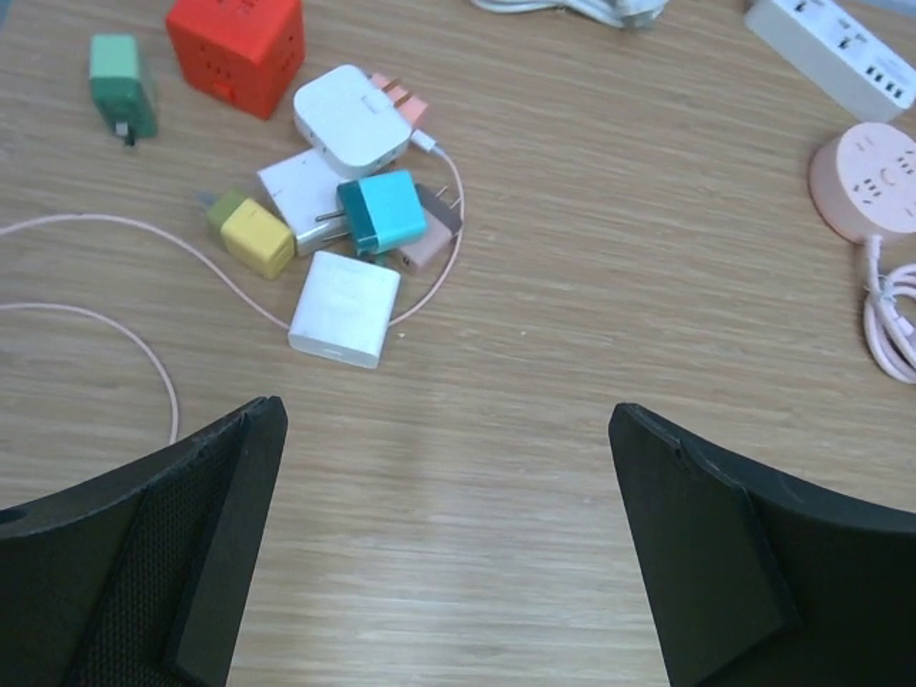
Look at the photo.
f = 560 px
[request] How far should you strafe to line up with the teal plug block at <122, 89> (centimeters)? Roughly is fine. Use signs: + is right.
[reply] -19
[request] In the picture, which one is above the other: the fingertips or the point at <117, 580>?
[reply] the fingertips
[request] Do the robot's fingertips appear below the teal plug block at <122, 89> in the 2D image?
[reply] yes
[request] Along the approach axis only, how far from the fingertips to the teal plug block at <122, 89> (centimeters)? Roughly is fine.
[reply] 24
